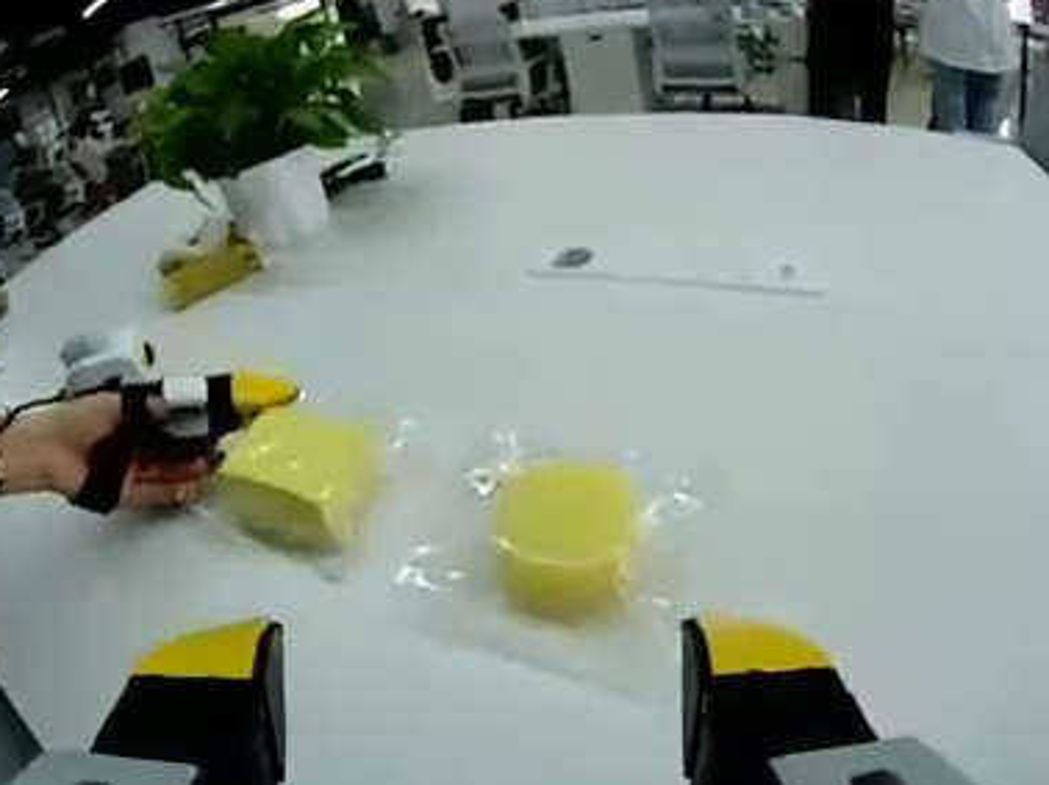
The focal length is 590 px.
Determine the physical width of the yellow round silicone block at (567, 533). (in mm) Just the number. 71
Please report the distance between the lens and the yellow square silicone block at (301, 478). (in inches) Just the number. 13.7
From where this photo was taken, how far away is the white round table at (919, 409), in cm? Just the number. 31.8
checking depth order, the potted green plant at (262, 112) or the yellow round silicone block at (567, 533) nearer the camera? yellow round silicone block
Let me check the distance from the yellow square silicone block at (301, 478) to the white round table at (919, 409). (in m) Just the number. 0.415
